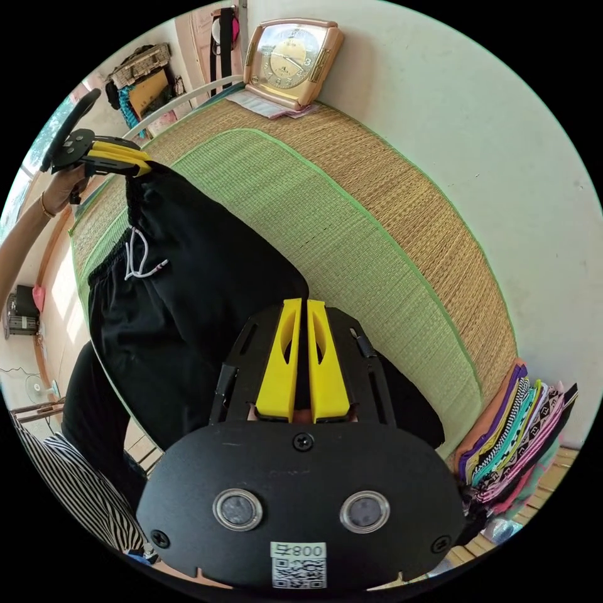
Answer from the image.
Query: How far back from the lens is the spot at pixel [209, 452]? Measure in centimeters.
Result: About 3.9 centimeters.
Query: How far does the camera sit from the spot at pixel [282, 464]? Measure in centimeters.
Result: About 3.8 centimeters.
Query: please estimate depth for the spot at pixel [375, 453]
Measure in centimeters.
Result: About 3.9 centimeters.
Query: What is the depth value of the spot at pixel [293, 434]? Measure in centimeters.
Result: About 4.6 centimeters.
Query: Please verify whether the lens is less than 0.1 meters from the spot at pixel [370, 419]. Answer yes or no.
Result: Yes.
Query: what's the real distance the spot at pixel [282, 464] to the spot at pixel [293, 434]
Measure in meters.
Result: About 0.010 meters.
